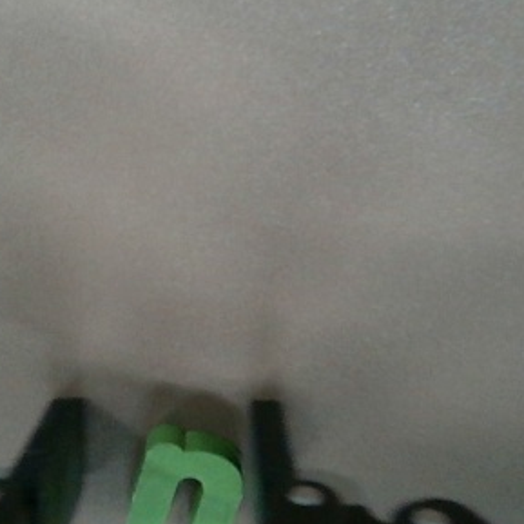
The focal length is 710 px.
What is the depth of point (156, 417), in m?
0.155
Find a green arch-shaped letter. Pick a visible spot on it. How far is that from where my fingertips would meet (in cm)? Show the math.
Where the fingertips would meet: pixel (166, 465), depth ≈ 16.4 cm
Green arch-shaped letter: pixel (178, 456), depth ≈ 14.9 cm
Forward = object depth − fingertip depth = 14.9 − 16.4 = -1.5 cm
Right of the fingertips ≈ 0.4 cm
Down from the fingertips ≈ -0.8 cm
Distance = √(forward² + right² + down²) = √((-1.5)² + 0.4² + (-0.8)²) = 1.7 cm
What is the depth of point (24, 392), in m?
0.152
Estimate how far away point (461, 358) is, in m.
0.156
